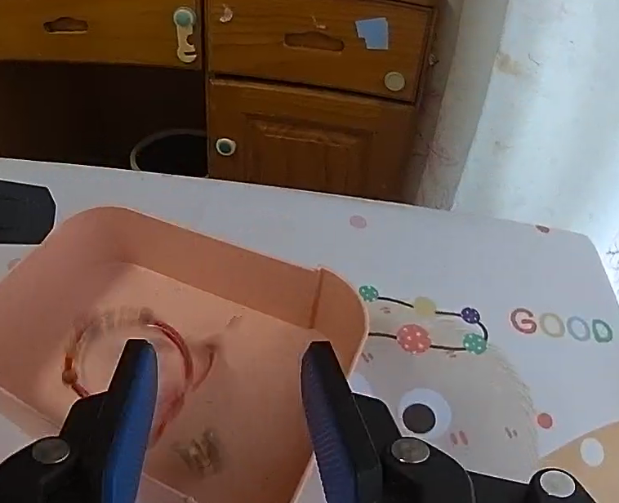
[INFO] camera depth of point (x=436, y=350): 11.2 in
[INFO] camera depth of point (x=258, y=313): 11.3 in
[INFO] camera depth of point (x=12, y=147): 39.0 in
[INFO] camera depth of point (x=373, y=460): 3.1 in
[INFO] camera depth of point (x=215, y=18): 27.5 in
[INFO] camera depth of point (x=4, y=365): 8.9 in
